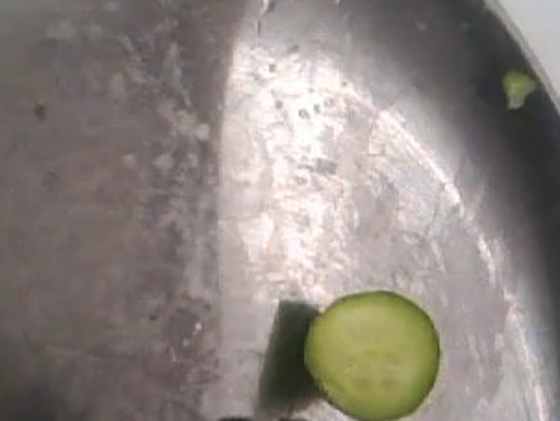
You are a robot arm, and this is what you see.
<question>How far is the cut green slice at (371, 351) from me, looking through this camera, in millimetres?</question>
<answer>Around 155 millimetres</answer>
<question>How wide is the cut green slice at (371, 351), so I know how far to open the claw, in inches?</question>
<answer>Around 0.9 inches</answer>
